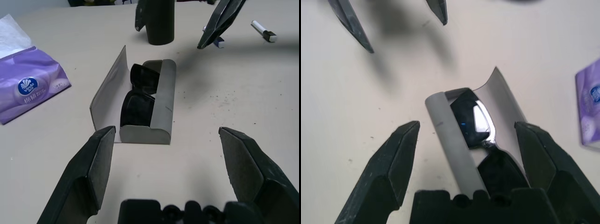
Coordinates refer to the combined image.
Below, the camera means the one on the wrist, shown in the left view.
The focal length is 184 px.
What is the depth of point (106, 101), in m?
0.225
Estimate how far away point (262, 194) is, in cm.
7.5
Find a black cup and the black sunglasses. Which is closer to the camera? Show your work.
Black cup: pixel (160, 20), depth ≈ 36.5 cm
Black sunglasses: pixel (138, 92), depth ≈ 23.8 cm
Compare the depths: 23.8 < 36.5
Closer: black sunglasses
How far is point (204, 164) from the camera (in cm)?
17.6
